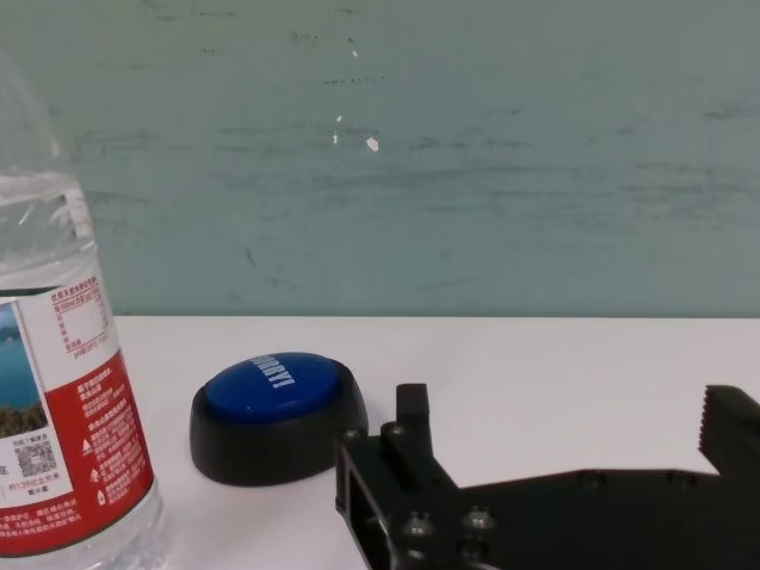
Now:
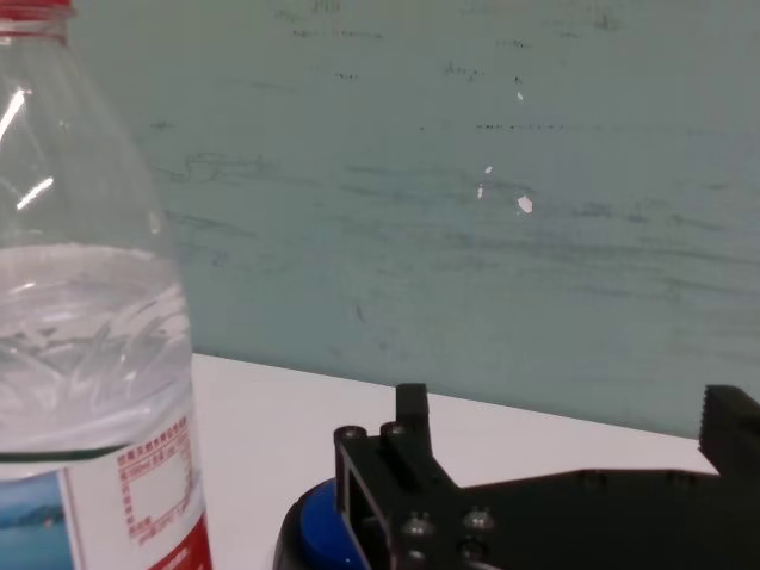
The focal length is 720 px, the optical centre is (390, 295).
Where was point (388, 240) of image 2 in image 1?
[265, 189]
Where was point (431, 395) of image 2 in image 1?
[320, 318]
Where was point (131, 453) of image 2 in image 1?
[61, 294]
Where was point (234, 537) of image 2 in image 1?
[158, 430]
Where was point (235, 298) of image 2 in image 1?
[138, 261]
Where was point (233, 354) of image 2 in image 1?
[143, 312]
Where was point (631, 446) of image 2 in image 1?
[479, 329]
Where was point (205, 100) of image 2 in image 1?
[87, 86]
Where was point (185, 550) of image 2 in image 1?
[109, 369]
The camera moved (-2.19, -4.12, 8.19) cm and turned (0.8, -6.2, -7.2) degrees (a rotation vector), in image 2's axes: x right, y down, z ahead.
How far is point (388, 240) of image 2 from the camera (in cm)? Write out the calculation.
Same point in image 1: (265, 189)
Lens distortion: small
Corrected for the turn = (265, 189) rotated by (-0.8, 6.2, 7.2) degrees = (357, 191)
Disparity in y = 191 - 240 = -49 px
Pixels from centre = 191 - 295 = -104 px
Depth = (focal length * move down - pixels from centre * move ahead) / disparity = (720 * (-4.12) - (-104) * 8.19) / (-49) = (-2966.4 - (-851.76)) / (-49) = -2114.64 / (-49) = 43.2 cm
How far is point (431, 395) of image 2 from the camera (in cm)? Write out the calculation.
Same point in image 1: (320, 318)
Lens distortion: small
Corrected for the turn = (320, 318) rotated by (-0.8, 6.2, 7.2) degrees = (395, 324)
Disparity in y = 324 - 395 = -71 px
Pixels from centre = 324 - 295 = 29 px
Depth = (focal length * move down - pixels from centre * move ahead) / disparity = (720 * (-4.12) - 29 * 8.19) / (-71) = (-2966.4 - 237.51) / (-71) = -3203.91 / (-71) = 45.1 cm
